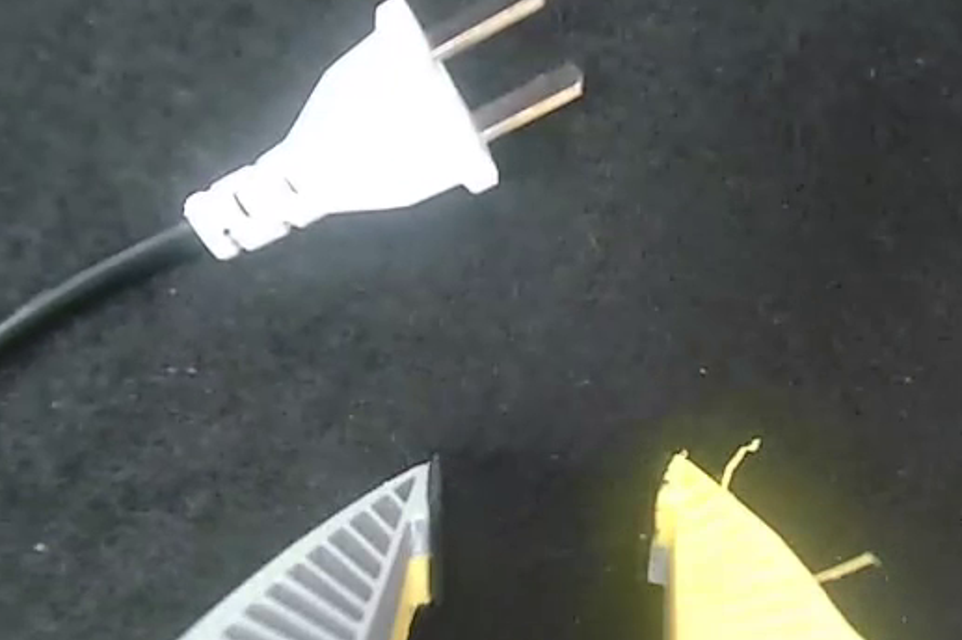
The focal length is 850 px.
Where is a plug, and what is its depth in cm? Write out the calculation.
Position in the image: (384, 134)
Endpoints: (327, 71), (446, 189)
Apparent size = √((446 - 327)² + (189 - 71)²) = 168 px
True size ≈ 2.0 cm
Depth = focal length · true size / apparent size = 850 · 2.0 / 168 = 10.1 cm
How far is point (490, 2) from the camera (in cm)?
11.7
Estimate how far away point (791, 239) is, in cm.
13.4
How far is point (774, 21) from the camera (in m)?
0.13
